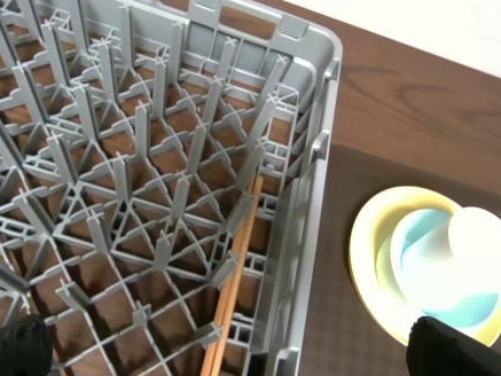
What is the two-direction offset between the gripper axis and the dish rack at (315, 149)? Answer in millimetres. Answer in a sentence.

To center the dish rack at (315, 149) on the tool axis, the gripper moves 82 mm right and 30 mm down.

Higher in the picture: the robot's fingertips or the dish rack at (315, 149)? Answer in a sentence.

In the picture, the dish rack at (315, 149) appears higher than the robot's fingertips.

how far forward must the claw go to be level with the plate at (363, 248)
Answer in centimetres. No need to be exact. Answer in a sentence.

The approach-axis offset between the TCP and the plate at (363, 248) is 26 cm.

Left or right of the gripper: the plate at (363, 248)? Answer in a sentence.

Aligning the TCP with the plate at (363, 248) requires a shift to the right.

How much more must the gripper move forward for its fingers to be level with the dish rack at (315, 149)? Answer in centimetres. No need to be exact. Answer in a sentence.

The forward offset of the dish rack at (315, 149) from the gripper's fingertips along the tool axis is 26 cm.

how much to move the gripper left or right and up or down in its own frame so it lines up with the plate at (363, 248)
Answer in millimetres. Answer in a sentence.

To center the plate at (363, 248) on the tool axis, the gripper moves 145 mm right and 138 mm down.

